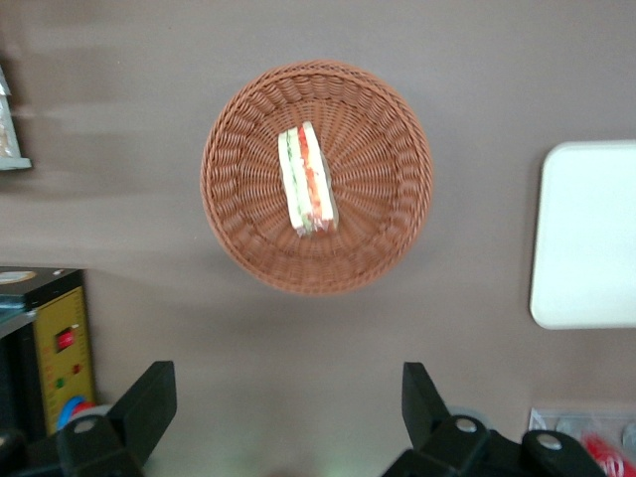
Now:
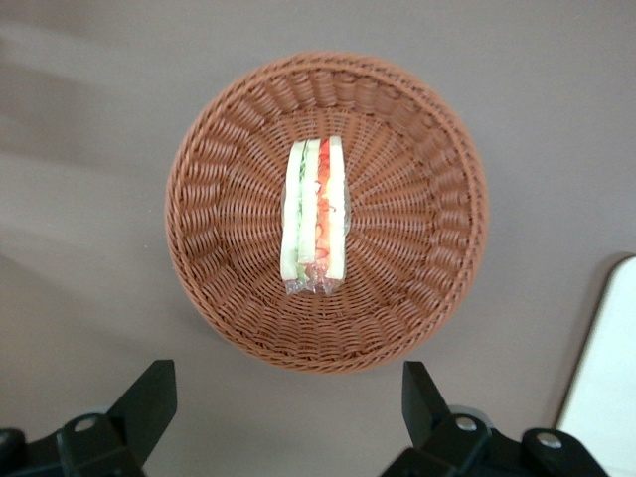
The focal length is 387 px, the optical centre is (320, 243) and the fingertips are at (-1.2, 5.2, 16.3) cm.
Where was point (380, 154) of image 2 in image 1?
[343, 125]
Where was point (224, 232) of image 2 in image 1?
[247, 212]
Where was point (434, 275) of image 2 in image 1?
[405, 202]
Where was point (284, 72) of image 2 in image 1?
[258, 87]
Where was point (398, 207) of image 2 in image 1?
[367, 160]
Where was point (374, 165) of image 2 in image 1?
[340, 134]
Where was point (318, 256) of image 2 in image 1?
[313, 207]
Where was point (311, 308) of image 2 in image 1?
[324, 249]
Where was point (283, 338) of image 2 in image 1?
[309, 274]
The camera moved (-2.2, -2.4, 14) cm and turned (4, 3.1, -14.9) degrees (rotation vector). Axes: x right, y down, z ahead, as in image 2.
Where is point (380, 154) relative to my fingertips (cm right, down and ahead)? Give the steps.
In image 1: (343, 125)
Lens distortion: small
Corrected for the turn = (343, 125) rotated by (-4, -3.1, 14.9) degrees = (348, 161)
Parallax in x = 348 − 380 = -32 px
Pixels from centre = 348 − 320 = 28 px
Depth = (focal length × move right − pixels from centre × move ahead) / parallax = (387 × (-2.2) − 28 × 14) / (-32) = (-851.4 − 392) / (-32) = -1243.4 / (-32) = 38.9 cm
Right of the camera = (x − centre x) × depth / focal length = (380 − 320) × 38.9 / 387 = 6.0 cm
Down from the camera = (y − centre y) × depth / focal length = (154 − 243) × 38.9 / 387 = -8.9 cm
From the fingertips = (right, down, depth) − fingertips = (6.0, -8.9, 38.9) − (-1.2, 5.2, 16.3) = (7.2, -14.1, 22.6) cm
Between the fingers? no
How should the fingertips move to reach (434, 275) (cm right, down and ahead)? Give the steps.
In image 1: (405, 202)
Lens distortion: small
Corrected for the turn = (405, 202) rotated by (-4, -3.1, 14.9) degrees = (387, 249)
Parallax in x = 387 − 434 = -47 px
Pixels from centre = 387 − 320 = 67 px
Depth = (focal length × move right − pixels from centre × move ahead) / parallax = (387 × (-2.2) − 67 × 14) / (-47) = (-851.4 − 938) / (-47) = -1789.4 / (-47) = 38.1 cm
Right of the camera = (x − centre x) × depth / focal length = (434 − 320) × 38.1 / 387 = 11.2 cm
Down from the camera = (y − centre y) × depth / focal length = (275 − 243) × 38.1 / 387 = 3.2 cm
From the fingertips = (right, down, depth) − fingertips = (11.2, 3.2, 38.1) − (-1.2, 5.2, 16.3) = (12.4, -2.0, 21.8) cm
Between the fingers? no
